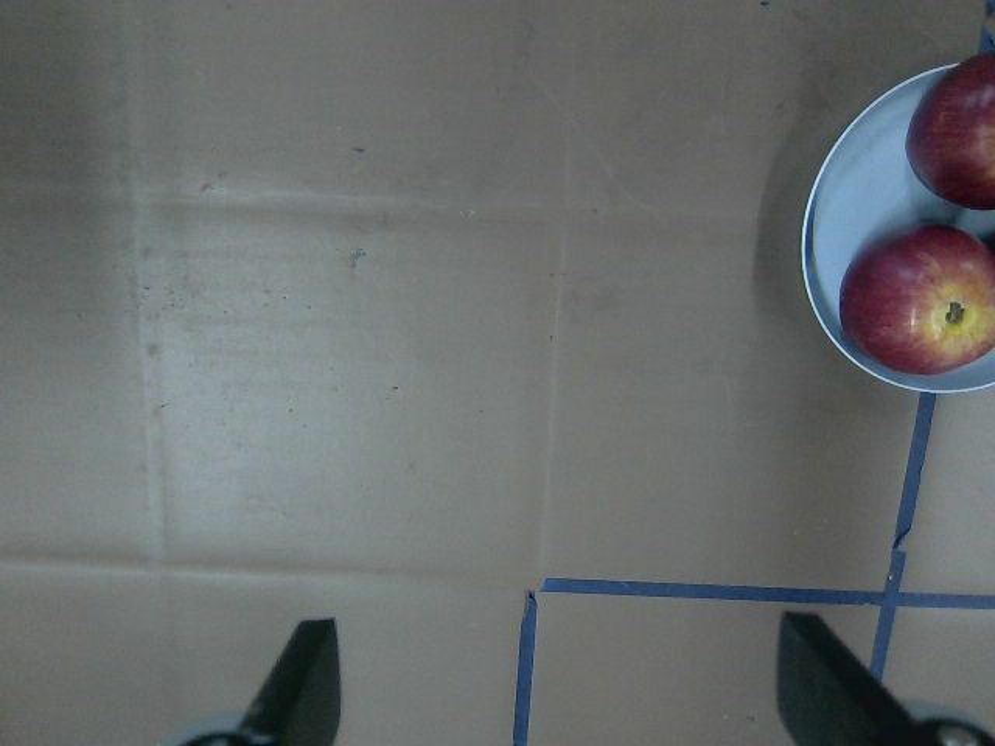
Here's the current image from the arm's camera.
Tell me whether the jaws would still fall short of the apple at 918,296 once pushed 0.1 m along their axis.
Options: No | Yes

Yes

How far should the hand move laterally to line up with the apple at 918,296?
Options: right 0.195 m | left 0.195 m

right 0.195 m

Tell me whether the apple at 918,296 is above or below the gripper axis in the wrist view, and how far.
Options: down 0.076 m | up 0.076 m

up 0.076 m

